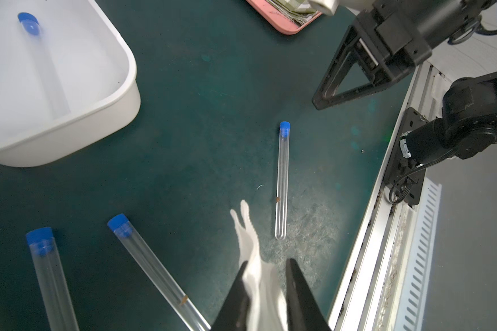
[request] If you want to line up with the white tub at (88, 129), is it a left or a right move?
[reply] Left, no doubt.
[request] In gripper-forward terms, how far away is the white tub at (88, 129) from the tips in millimetres?
[reply] Something like 122 millimeters.
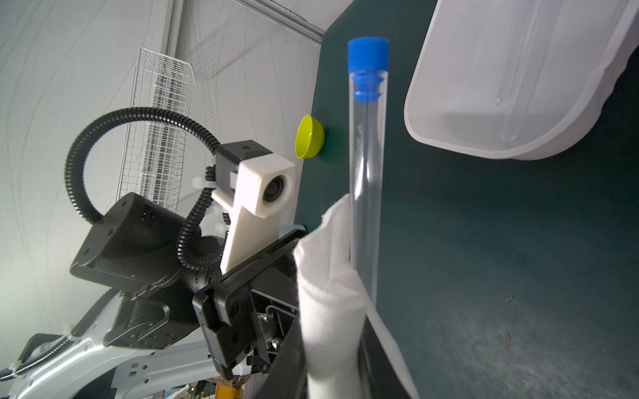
[request] If you want to line up with the cap at (368, 55), is it a left or a right move?
[reply] Right, no doubt.
[request] In gripper-forward terms, how far away is the cap at (368, 55) from the tips in millimetres?
[reply] Something like 22 millimeters.
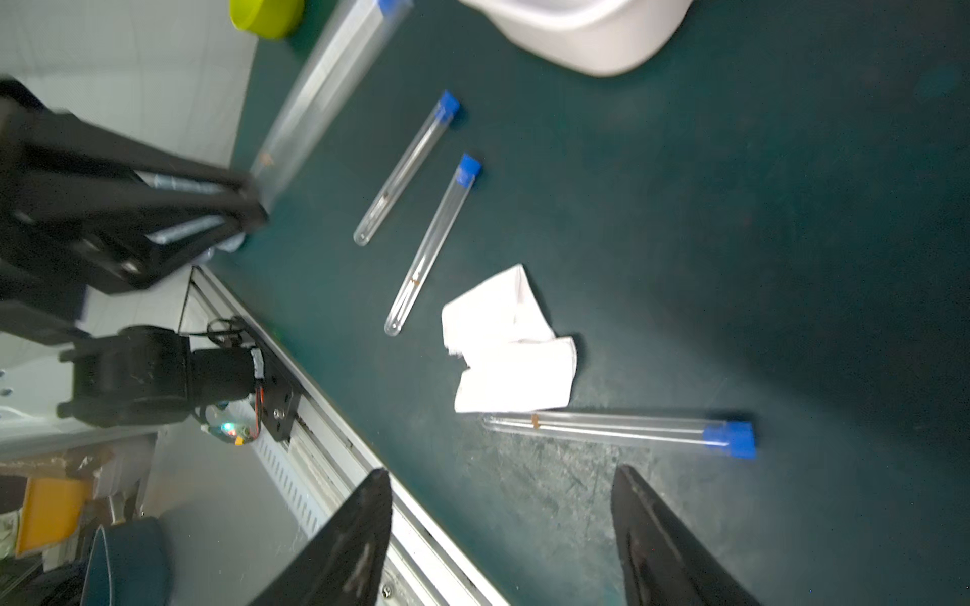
[request] If you want to line up with the cloth at (514, 361), is it a left or a right move?
[reply] Right, no doubt.
[request] In gripper-forward terms, how far away is the cloth at (514, 361) from the tips in millimetres?
[reply] Something like 136 millimeters.
